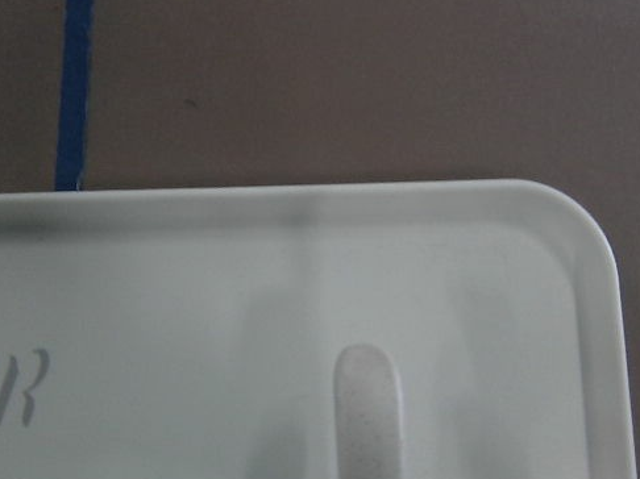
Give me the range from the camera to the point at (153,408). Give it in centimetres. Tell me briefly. About 19.8 cm.
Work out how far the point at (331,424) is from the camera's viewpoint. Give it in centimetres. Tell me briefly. Roughly 19.9 cm.
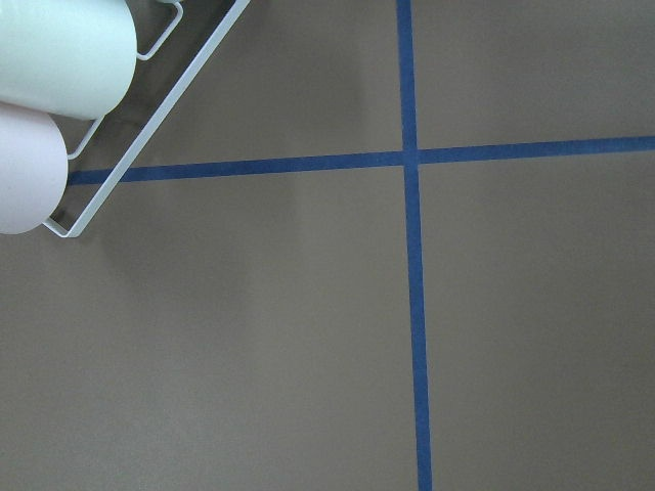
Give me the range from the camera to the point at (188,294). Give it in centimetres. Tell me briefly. About 34.4 cm.
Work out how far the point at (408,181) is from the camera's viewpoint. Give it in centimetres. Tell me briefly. Roughly 33.1 cm.
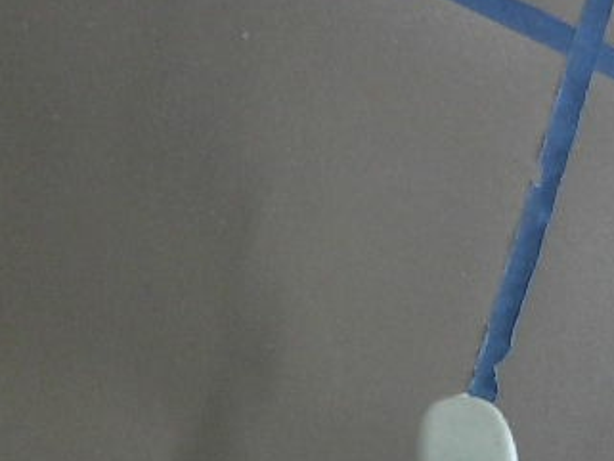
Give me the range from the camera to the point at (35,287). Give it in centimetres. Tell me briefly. About 22.8 cm.
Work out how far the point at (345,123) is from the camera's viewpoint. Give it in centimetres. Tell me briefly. Roughly 25.0 cm.
